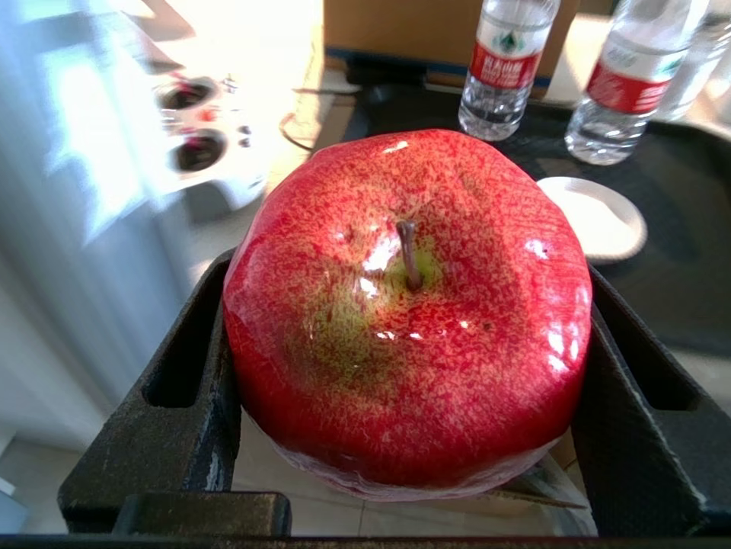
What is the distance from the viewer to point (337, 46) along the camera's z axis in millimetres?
661

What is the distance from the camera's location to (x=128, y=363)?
0.272m

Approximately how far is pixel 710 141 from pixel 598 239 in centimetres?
22.4

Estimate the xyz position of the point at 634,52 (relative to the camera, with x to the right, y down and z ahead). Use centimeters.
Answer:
(23.4, -19.3, 42.9)

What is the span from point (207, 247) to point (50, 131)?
256 millimetres

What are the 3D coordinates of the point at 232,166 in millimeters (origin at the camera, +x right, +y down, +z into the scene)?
(-118, -95, 432)

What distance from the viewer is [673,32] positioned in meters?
0.410

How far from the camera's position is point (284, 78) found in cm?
64.8

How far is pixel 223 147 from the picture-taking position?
45.3cm

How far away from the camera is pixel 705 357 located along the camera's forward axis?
0.374 metres

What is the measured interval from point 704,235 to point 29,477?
1343 millimetres

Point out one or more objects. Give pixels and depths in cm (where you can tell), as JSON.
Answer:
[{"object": "black tray", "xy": [707, 252], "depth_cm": 44.9}, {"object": "white game controller", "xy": [205, 145], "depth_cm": 45.5}, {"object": "glossy red apple", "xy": [406, 305]}, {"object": "small white plate", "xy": [593, 217], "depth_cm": 47.0}]

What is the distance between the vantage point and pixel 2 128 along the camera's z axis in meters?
0.170

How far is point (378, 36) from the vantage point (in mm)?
651

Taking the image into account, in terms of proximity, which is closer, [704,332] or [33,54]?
[33,54]

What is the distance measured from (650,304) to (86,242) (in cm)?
40.7

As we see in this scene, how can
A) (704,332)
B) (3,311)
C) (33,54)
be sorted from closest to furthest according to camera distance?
(33,54) → (3,311) → (704,332)

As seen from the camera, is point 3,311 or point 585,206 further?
point 585,206
